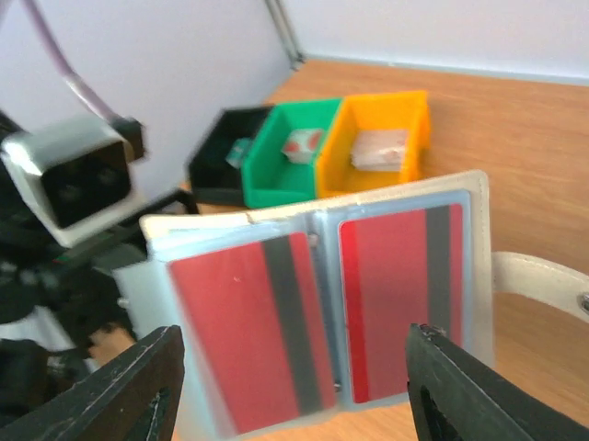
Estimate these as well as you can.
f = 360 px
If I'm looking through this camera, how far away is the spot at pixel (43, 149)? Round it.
About 0.15 metres
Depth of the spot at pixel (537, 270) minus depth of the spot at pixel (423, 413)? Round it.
About 0.07 metres
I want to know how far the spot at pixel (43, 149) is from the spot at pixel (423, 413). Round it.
About 0.17 metres
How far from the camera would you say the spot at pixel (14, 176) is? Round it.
About 0.16 metres
